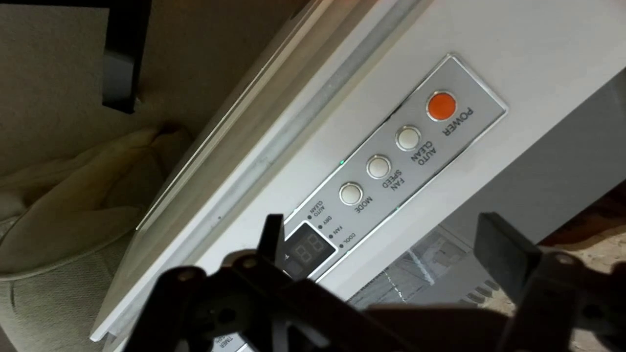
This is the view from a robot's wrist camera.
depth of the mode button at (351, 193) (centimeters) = 23
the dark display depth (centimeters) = 25
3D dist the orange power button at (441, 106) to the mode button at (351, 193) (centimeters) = 8
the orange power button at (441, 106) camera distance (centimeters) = 21
